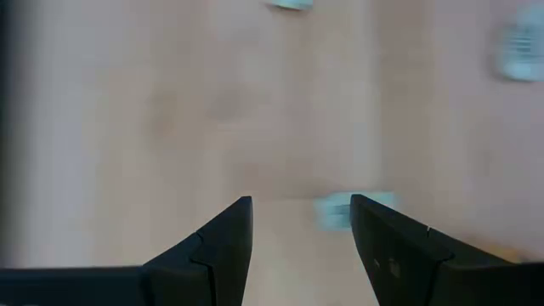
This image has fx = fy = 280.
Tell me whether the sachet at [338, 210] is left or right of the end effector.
right
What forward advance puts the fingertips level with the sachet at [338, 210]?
approximately 0.087 m
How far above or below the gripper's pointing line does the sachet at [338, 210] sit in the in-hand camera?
0.055 m down
